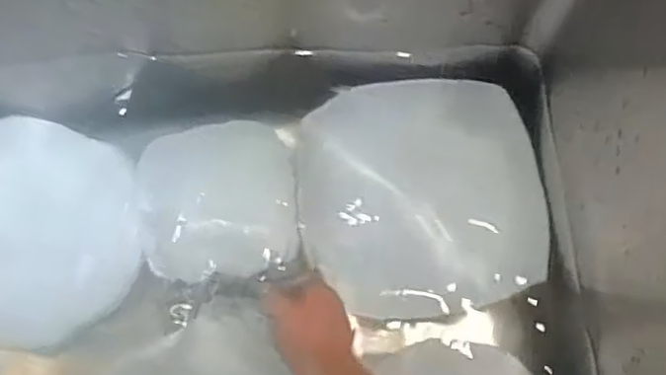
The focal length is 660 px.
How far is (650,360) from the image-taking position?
0.563 m

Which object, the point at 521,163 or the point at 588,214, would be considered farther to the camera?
the point at 521,163

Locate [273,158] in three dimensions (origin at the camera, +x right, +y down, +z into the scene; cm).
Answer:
(-5.8, -2.8, 64.0)

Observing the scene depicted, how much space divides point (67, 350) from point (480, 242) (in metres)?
0.395

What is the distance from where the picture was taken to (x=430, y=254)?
0.623 metres

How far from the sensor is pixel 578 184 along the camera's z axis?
536 millimetres

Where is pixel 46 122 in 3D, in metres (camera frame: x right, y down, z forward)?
(-0.283, -0.064, 0.655)

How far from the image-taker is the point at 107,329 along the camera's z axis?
2.031 ft

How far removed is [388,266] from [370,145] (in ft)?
0.386

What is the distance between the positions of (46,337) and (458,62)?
45.8cm

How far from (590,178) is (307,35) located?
10.35 inches

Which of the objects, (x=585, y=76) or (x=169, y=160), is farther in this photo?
(x=169, y=160)

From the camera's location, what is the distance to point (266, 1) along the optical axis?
521mm

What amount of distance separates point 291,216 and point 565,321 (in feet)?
0.865

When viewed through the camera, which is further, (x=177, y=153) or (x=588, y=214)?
(x=177, y=153)

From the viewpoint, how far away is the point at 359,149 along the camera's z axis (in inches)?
25.14

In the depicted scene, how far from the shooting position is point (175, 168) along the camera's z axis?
26.00 inches

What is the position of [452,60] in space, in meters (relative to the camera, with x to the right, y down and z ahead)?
(0.111, -0.118, 0.617)

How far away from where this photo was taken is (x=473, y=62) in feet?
2.014

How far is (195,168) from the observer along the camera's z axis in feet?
2.143

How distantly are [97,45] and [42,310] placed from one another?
9.85 inches
